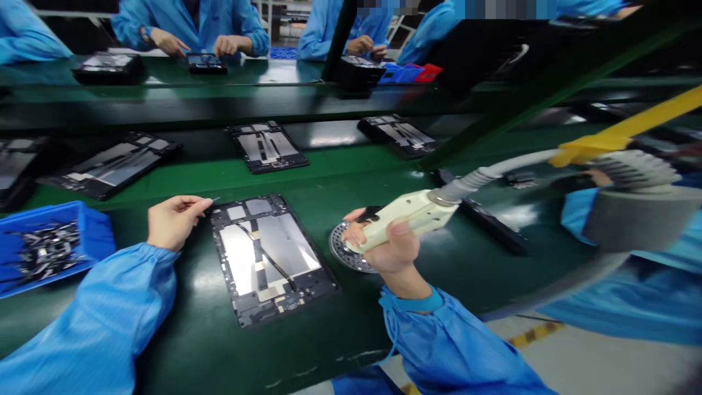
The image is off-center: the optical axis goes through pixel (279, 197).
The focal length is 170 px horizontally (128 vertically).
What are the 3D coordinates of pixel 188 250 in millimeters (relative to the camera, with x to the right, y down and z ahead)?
(-152, 117, 289)

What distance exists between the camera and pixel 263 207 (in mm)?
338

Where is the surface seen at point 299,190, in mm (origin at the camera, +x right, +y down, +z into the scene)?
(45, -23, 392)

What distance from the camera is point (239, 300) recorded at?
0.242m

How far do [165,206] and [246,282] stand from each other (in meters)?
0.192

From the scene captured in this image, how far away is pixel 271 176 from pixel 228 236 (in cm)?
20.4

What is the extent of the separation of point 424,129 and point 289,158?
1125mm

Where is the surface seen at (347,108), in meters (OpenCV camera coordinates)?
(0.322, -0.559, 0.817)

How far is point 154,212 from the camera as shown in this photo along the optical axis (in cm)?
25.1

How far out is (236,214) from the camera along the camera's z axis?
12.84 inches

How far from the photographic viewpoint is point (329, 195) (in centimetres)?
38.8

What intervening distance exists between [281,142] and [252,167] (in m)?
0.148

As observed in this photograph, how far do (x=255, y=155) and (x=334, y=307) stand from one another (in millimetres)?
421

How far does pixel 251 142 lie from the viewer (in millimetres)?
469

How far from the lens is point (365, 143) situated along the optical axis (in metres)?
0.508

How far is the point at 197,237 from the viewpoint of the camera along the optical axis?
0.300 meters

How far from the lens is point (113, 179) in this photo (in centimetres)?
37.0
